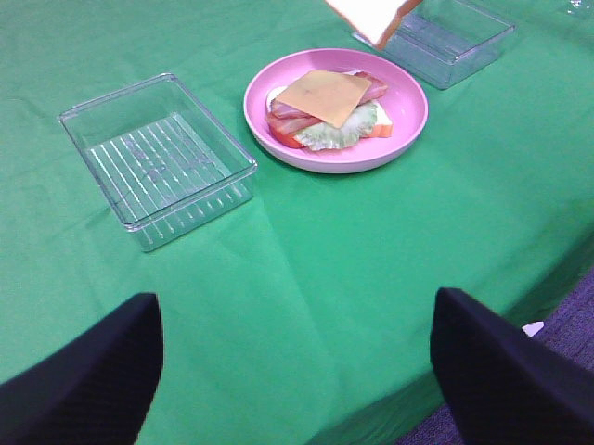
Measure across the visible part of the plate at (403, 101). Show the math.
Actual size ≈ 20.7 cm
Edges: (244, 110), (427, 110)
Size in pixels = 427 - 244 = 183 px
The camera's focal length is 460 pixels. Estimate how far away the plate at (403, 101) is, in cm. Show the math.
Distance = focal length × actual size / size in pixels = 460 × 20.7 / 183 = 52.0 cm
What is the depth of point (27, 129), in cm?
54.4
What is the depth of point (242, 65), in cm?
62.9
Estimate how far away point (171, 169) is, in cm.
50.0
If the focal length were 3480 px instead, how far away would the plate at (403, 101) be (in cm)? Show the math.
Distance = focal length × actual size / size in pixels = 3480 × 20.7 / 183 = 393.6 cm
